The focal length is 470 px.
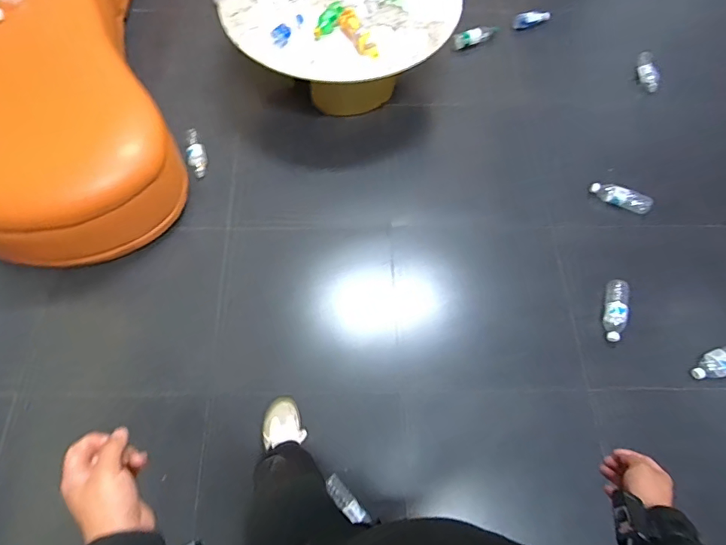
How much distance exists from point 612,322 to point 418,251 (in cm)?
63.5

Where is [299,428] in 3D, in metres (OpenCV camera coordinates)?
(-0.169, 0.415, 1.233)

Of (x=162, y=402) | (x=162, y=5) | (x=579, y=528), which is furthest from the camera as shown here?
(x=162, y=5)

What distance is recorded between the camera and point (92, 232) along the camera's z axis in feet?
4.779

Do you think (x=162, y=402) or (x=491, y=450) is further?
(x=491, y=450)

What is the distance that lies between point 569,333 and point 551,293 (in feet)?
0.455

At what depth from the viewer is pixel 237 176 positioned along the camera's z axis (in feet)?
5.338

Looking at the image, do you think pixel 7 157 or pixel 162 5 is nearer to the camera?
pixel 7 157

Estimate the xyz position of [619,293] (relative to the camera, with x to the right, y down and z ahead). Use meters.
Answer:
(0.802, 0.065, 1.484)

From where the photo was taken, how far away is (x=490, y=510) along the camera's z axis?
1452 mm

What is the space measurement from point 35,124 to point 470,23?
6.415 feet

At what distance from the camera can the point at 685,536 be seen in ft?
1.788

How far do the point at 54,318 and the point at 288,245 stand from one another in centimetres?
74.2

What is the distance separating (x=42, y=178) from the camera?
1402 millimetres

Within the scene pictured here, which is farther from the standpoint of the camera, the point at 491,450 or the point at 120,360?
the point at 491,450

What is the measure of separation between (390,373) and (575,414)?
581 mm

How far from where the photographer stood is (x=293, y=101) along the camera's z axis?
72.89 inches

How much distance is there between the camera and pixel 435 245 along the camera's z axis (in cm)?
158.9

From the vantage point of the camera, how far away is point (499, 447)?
1490mm

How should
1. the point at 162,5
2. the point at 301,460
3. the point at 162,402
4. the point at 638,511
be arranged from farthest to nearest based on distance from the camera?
the point at 162,5 > the point at 162,402 > the point at 301,460 > the point at 638,511

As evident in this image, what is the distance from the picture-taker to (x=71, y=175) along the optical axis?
1428mm

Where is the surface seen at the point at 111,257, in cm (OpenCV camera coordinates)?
(-82.4, -4.8, 149.8)

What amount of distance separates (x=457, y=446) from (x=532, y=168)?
1041 mm
